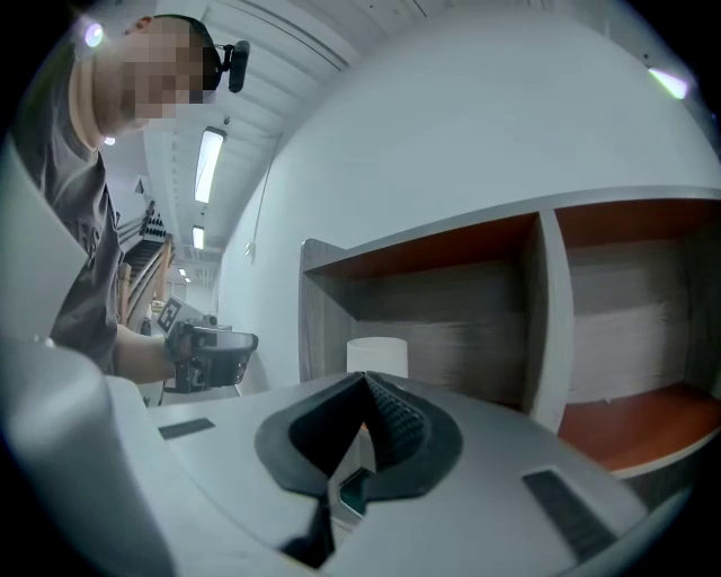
(1) Guess how far the surface at <296, 275> is from the lens. Report lengths in mm.
Solution: Looks like 586 mm.
(2) Is it the case that the surface at <462, 333> lies farther from the camera than the surface at <326, 198>? Reply YES or NO.
Solution: NO
(3) Give me the range from the camera to the surface at <423, 233>. Report lengths in mm.
Solution: It's about 145 mm away.
(4) I want to know how far the surface at <438, 295> is from the camera. Report lengths in mm.
Solution: I'd say 255 mm.
(5) Is the surface at <329, 211> or is the surface at <227, 318> the farther one from the camera?
Solution: The surface at <227, 318> is more distant.
(6) How far is the surface at <227, 318> from the surface at <423, 233>? Report lengths in mm.
Solution: Close to 2648 mm.
